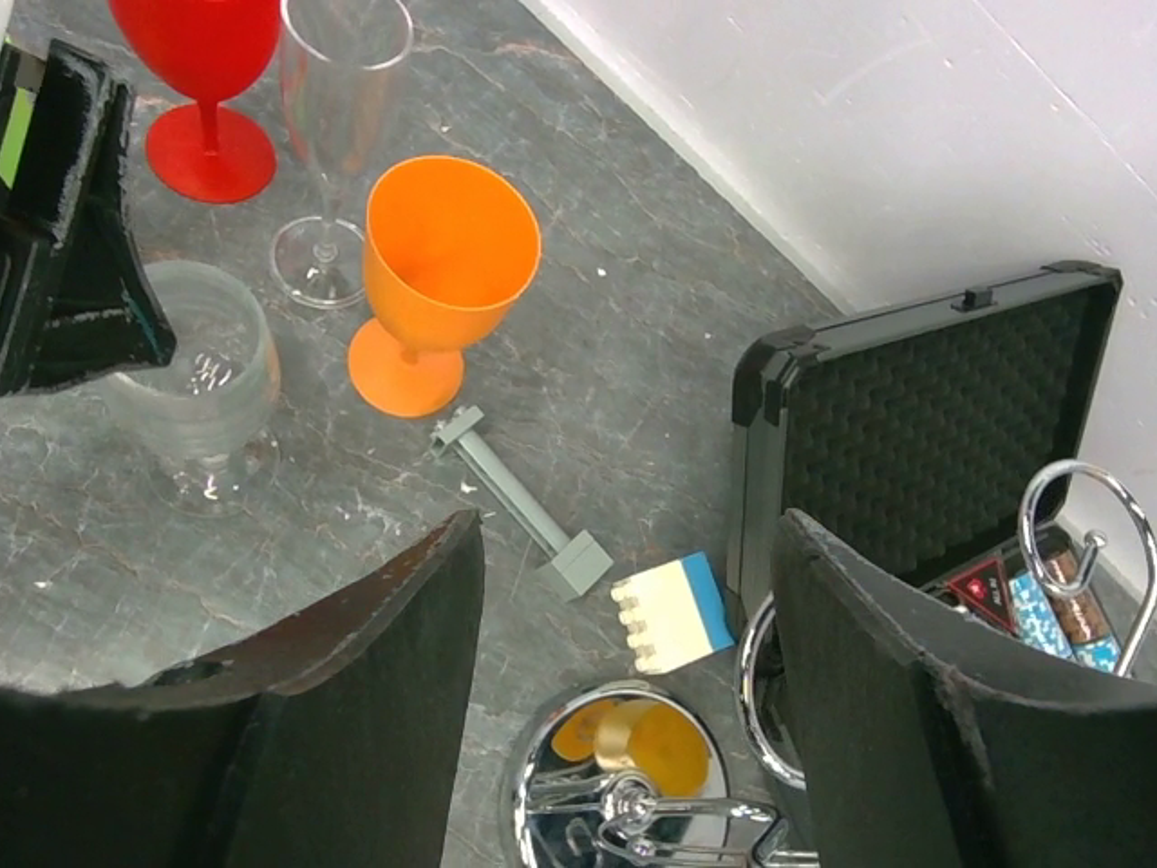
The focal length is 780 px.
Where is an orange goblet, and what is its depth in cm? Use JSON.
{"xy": [451, 245], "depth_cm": 43.2}
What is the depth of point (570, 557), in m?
0.48
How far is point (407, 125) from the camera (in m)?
0.57
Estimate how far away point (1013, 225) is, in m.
0.59
